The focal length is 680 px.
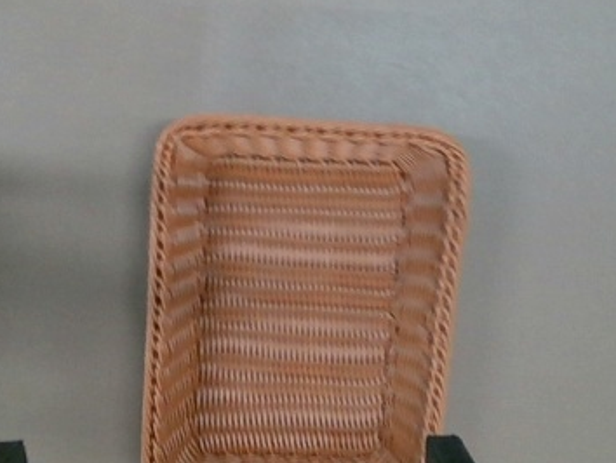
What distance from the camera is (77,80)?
550mm

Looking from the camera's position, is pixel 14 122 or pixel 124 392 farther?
pixel 124 392

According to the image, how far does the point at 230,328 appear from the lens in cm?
59.3

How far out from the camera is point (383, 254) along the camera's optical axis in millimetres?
586

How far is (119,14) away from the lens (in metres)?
0.542

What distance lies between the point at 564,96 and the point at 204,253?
332 mm

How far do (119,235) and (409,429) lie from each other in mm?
297

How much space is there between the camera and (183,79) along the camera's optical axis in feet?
1.815

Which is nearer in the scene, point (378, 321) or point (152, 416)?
point (152, 416)

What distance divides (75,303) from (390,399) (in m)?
0.289

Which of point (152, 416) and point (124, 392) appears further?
point (124, 392)

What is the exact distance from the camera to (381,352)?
60.1 cm

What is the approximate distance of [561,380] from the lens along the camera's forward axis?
0.615 meters

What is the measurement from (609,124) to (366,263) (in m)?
0.236

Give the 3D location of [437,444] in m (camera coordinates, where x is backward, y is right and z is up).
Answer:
(-0.145, 0.027, -0.045)

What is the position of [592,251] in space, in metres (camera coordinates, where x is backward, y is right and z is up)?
(-0.595, 0.245, -0.017)

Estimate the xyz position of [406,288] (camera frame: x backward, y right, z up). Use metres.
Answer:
(-0.580, 0.083, -0.048)

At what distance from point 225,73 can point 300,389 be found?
28.3cm

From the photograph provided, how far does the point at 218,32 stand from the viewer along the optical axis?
548 mm

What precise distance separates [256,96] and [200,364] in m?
0.240

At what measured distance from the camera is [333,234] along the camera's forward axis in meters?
0.582
